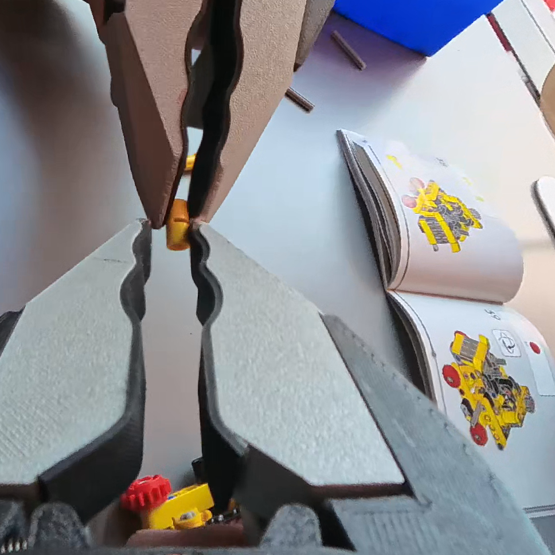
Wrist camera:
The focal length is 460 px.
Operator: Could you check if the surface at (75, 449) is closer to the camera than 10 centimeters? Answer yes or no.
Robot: Yes.
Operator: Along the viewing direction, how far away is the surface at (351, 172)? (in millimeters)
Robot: Approx. 319 millimeters.
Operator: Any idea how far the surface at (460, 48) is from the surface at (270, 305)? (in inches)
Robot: Approx. 19.8 inches.
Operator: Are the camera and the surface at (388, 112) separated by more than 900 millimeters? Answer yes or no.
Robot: No.
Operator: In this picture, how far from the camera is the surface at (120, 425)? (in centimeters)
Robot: Approx. 6.8 centimeters.
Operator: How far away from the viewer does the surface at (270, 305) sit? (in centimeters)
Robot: Approx. 10.1 centimeters.
